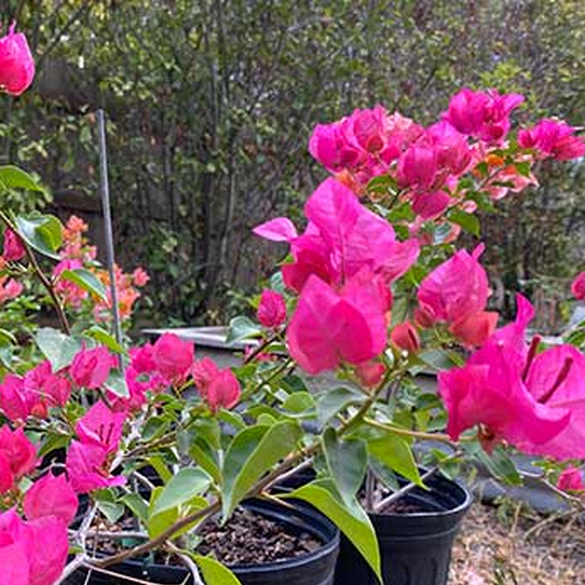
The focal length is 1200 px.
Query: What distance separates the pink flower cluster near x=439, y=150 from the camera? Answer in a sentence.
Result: I'd estimate 108.9 cm.
